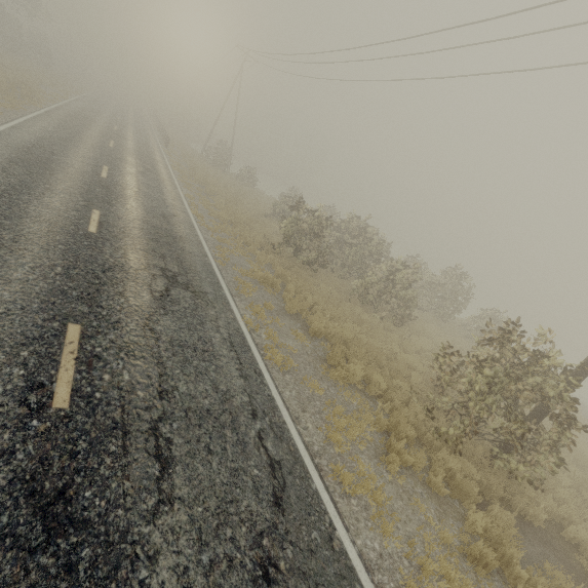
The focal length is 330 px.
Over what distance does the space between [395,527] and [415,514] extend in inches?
27.2

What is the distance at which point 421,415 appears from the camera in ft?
27.5

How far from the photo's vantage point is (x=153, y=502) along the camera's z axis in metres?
3.69

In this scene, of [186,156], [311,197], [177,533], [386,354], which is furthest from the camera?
[311,197]

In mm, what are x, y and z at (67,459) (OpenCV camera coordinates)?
(-2515, 1827, 3609)

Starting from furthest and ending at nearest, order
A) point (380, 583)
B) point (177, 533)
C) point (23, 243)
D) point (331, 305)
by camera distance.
point (331, 305)
point (23, 243)
point (380, 583)
point (177, 533)

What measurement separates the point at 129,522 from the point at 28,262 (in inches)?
208

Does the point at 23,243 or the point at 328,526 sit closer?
the point at 328,526

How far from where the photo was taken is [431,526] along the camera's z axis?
5.88 metres

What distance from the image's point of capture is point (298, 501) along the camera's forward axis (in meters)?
4.73

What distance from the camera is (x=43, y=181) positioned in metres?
9.78

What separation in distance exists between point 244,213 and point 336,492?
17675mm

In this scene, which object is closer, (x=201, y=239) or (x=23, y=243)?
(x=23, y=243)

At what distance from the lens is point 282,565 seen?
3.85 m

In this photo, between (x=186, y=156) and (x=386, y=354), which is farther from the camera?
(x=186, y=156)

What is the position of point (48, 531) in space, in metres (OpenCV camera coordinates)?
(-2.27, 2.19, 3.02)

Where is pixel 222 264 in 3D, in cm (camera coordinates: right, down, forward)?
(-255, -106, 1155)

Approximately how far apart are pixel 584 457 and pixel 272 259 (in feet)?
44.6

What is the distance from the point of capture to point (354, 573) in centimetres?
428

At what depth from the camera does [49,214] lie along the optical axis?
8153mm

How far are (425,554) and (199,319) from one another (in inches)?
234

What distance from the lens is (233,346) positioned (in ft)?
24.0
